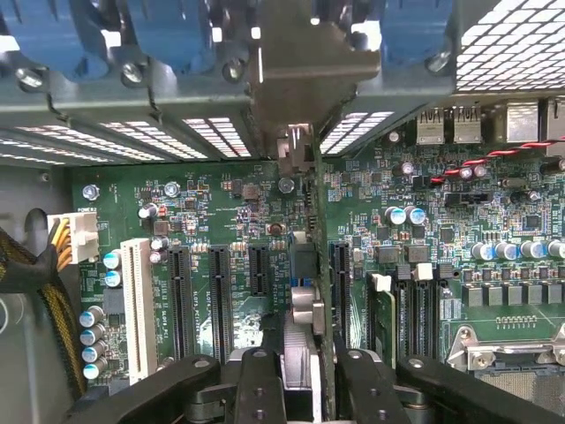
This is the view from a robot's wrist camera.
I want to know how far the spot at pixel (425, 381) is from the camera. No need to be exact. Tell me briefly.
Its depth is about 4 inches.

Can the camera see the green motherboard right now? Reply YES or NO.
YES

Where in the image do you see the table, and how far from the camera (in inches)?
The camera can't see the table from here.

